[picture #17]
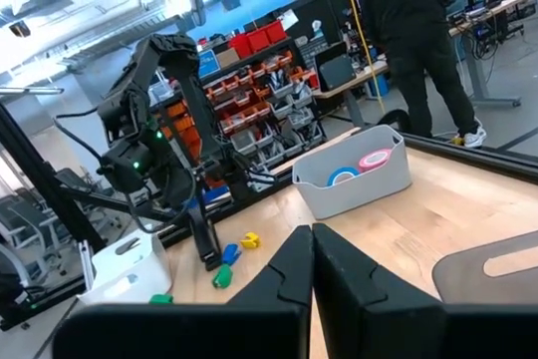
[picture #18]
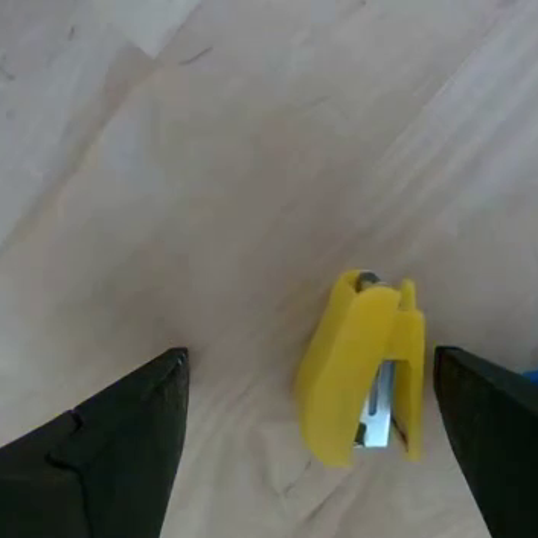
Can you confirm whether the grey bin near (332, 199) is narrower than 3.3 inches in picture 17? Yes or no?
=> no
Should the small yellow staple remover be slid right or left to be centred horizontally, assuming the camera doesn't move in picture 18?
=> left
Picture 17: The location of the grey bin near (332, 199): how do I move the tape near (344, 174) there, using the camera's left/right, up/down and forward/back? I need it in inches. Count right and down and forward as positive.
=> -1.0, +1.7, -1.2
